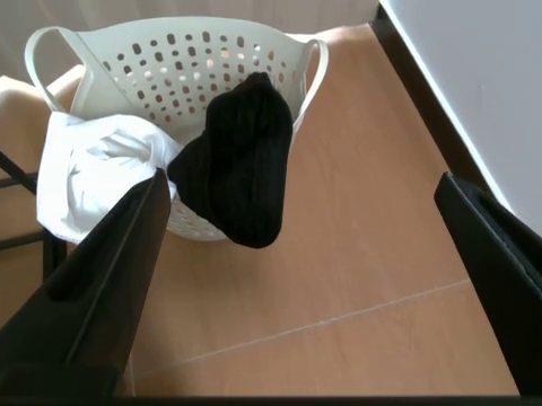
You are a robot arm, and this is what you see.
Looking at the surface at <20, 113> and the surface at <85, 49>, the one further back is the surface at <20, 113>.
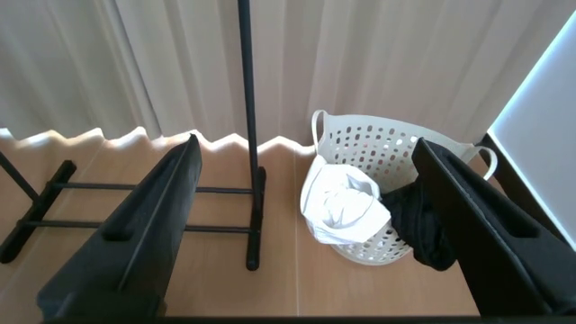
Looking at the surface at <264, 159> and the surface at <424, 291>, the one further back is the surface at <264, 159>.
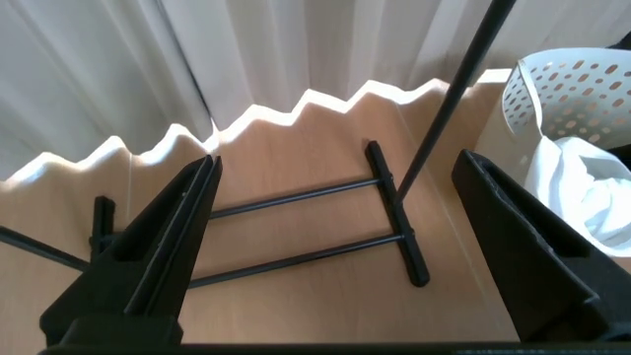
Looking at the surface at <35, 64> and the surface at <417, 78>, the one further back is the surface at <417, 78>.
